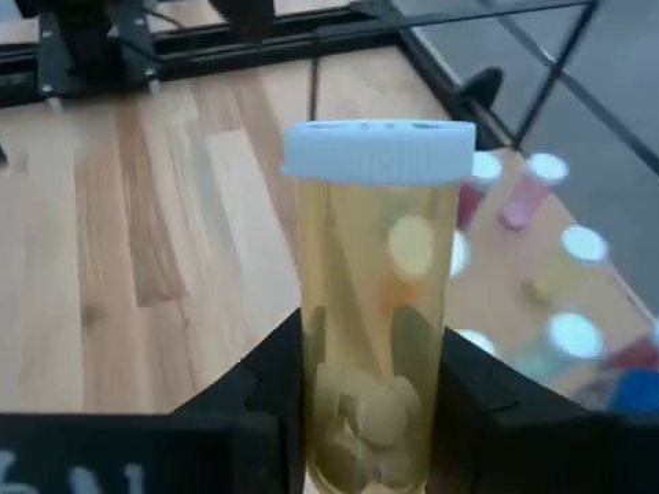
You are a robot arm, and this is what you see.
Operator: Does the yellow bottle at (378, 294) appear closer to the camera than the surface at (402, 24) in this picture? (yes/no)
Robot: yes
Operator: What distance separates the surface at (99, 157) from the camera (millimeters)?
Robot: 441 millimeters
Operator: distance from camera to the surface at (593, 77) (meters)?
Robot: 2.163 meters
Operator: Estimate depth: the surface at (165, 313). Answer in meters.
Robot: 0.350 meters
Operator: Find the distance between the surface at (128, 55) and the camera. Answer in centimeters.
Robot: 49.7 centimeters
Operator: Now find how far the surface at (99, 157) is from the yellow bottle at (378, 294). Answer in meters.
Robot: 0.455 meters
